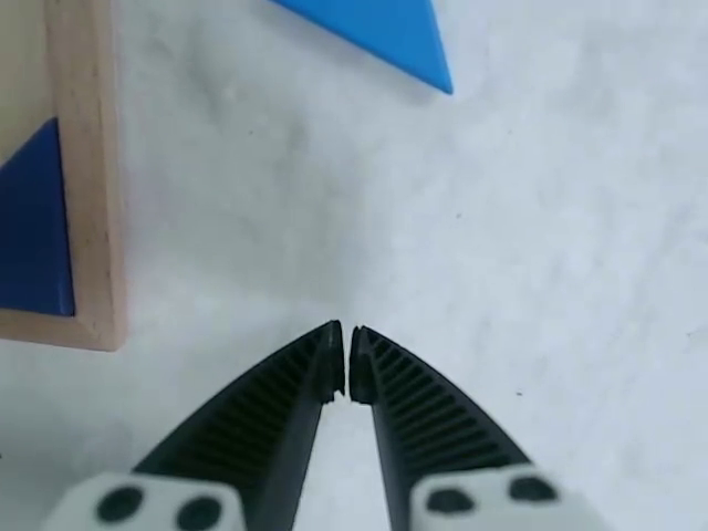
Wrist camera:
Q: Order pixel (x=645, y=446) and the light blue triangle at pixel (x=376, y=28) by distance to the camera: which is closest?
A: I'd say the light blue triangle at pixel (x=376, y=28).
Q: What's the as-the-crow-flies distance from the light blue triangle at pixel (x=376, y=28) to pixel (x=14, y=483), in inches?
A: About 6.8 inches apart.
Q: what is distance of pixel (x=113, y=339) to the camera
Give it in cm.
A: About 12.8 centimeters from the camera.
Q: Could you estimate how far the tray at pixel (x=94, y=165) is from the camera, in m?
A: Roughly 0.113 meters from the viewpoint.
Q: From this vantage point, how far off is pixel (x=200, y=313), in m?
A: It's 0.136 meters away.
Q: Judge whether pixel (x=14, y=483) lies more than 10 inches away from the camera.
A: Nope.
